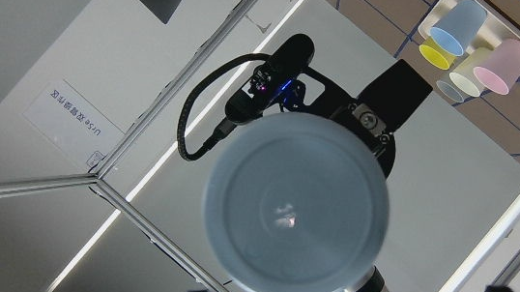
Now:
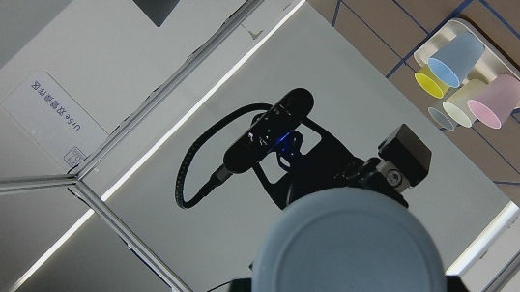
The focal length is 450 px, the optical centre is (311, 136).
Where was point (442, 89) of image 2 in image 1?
[447, 59]
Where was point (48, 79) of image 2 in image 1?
[66, 87]
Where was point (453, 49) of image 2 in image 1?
[455, 17]
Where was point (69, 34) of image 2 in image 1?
[83, 41]
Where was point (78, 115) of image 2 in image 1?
[97, 120]
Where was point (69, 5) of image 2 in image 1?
[80, 13]
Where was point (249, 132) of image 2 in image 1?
moved
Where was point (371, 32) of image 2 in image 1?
[375, 11]
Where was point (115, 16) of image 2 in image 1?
[126, 21]
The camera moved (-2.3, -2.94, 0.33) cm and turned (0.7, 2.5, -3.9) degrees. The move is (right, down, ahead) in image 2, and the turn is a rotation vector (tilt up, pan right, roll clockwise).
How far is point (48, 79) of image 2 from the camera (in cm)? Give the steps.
Same point in image 1: (66, 87)
Lens distortion: small
With the camera's turn undone = (66, 87) rotated by (-0.7, -2.5, 3.9) degrees = (44, 74)
Disparity in y = 74 − 79 = -5 px, too small to triangulate
Depth by eye ≈ 260.2 cm
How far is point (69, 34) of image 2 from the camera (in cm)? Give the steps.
Same point in image 1: (83, 41)
Lens distortion: small
With the camera's turn undone = (83, 41) rotated by (-0.7, -2.5, 3.9) degrees = (65, 28)
Disparity in y = 28 − 34 = -6 px, too small to triangulate
Depth by eye ≈ 261.2 cm
